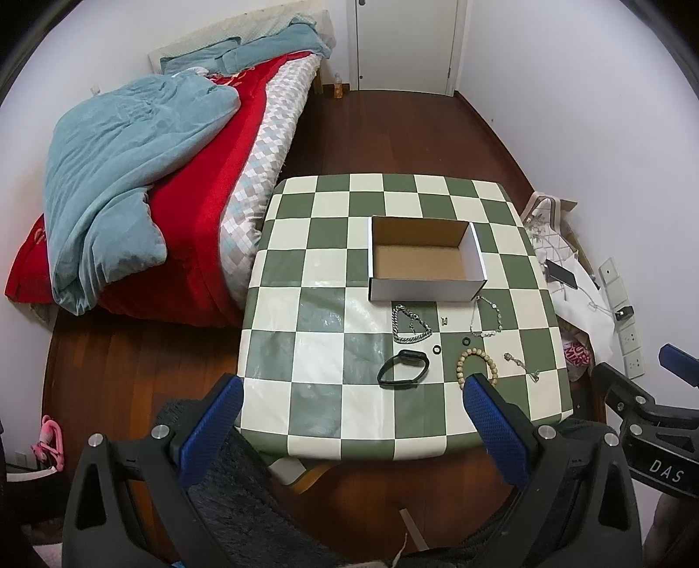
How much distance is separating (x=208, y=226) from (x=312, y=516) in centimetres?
83.6

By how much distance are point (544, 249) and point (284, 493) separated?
1191 millimetres

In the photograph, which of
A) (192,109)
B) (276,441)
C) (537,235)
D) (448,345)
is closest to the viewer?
(276,441)

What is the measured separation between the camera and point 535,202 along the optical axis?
755 mm

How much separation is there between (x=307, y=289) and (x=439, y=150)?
4.569 feet

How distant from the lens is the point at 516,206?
1.16 m

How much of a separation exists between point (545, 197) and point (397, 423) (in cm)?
92.3

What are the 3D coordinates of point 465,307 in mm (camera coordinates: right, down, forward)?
(194, 20, 428)

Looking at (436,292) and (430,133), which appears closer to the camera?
(436,292)

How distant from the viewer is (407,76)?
1713 millimetres

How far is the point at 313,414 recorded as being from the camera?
35.8 centimetres

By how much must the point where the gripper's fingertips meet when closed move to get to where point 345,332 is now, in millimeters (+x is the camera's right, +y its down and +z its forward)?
(-10, 21, 285)

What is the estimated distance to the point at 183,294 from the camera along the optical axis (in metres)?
0.58

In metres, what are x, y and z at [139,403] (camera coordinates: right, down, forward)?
(-0.846, 0.426, 0.751)

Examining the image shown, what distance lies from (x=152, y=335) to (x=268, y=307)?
839 mm

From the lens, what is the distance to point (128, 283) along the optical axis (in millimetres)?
540

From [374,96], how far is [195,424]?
2.44 m

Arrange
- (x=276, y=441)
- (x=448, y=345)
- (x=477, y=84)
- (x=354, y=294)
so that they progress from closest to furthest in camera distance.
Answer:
(x=276, y=441) < (x=448, y=345) < (x=354, y=294) < (x=477, y=84)

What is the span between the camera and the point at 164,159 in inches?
19.90

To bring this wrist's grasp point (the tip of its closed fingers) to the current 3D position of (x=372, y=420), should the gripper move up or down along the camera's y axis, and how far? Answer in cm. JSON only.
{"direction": "down", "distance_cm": 14.2}

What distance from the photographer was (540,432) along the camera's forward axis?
0.06 m

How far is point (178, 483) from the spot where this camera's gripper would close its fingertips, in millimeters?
98

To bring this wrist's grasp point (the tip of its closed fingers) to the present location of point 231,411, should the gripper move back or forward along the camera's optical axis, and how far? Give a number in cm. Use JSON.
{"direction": "back", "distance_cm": 3.5}

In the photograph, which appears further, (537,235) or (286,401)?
(537,235)

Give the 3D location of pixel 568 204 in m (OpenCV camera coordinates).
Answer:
(0.841, -0.356, 0.745)

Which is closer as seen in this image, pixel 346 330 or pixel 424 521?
pixel 346 330

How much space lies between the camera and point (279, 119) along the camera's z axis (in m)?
0.76
